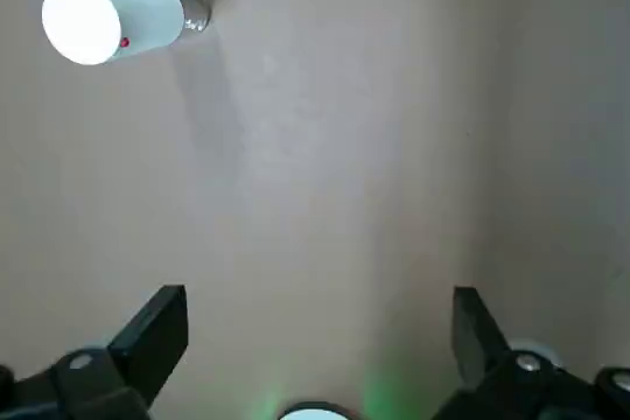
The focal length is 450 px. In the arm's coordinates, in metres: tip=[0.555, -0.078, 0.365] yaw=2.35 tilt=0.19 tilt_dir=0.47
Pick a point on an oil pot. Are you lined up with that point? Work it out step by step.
Oil pot: pixel (118, 20)
Going straight down, the gripper lands at: (364, 90)
Offset right in the image ≈ -0.170 m
Offset up in the image ≈ 0.085 m
Image right, in the arm's axes = (cos(yaw), sin(yaw)) = (cos(2.35), sin(2.35)) = (-0.703, 0.711)
Image up, in the arm's axes = (-sin(yaw), cos(yaw)) = (-0.711, -0.703)
Move = offset right * image right + offset up * image up = -0.170 * (-0.703, 0.711) + 0.085 * (-0.711, -0.703) = (0.059, -0.181) m
New position = tip + move = (0.555, -0.078) + (0.059, -0.181) = (0.614, -0.259) m
Distance to move = sqrt(0.059^2 + (-0.181)^2) = 0.190 m
Lined up (within 0.02 m)? 0.190 >= 0.02, so no
